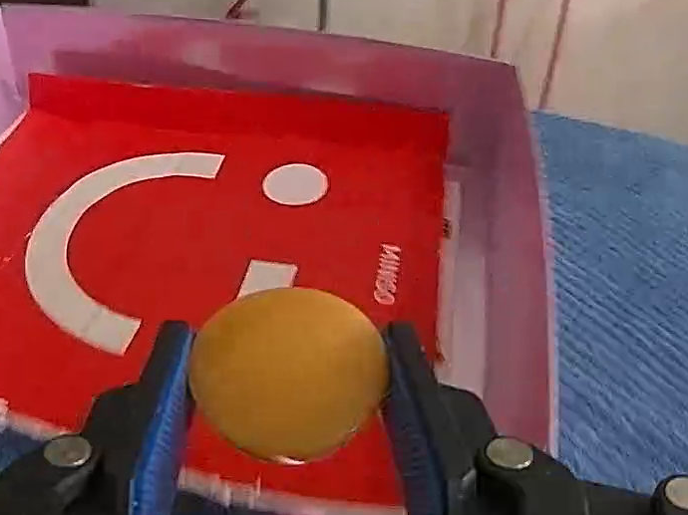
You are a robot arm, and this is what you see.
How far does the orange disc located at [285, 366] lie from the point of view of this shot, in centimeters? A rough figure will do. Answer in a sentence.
Relative to the camera, the orange disc located at [285, 366] sits at a depth of 11 centimeters.

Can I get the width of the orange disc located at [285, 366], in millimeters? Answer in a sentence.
From the image, the width of the orange disc located at [285, 366] is estimated at 35 millimeters.

